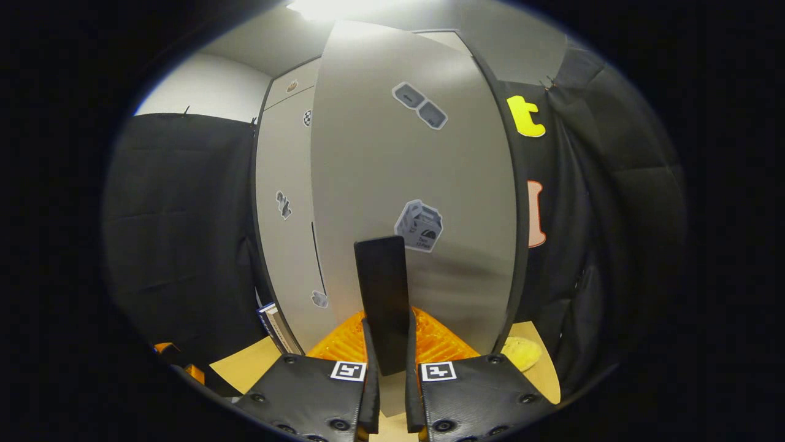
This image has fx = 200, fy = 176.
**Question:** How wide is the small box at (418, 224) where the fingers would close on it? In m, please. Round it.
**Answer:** 0.04 meters

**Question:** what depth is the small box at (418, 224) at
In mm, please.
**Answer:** 151 millimeters

